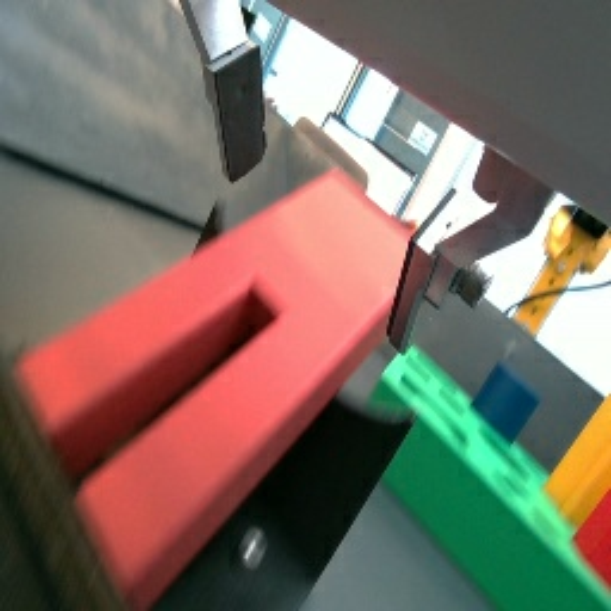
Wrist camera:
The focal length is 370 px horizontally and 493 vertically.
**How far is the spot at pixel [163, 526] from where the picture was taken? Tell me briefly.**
Its depth is about 9 centimetres.

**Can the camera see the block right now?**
yes

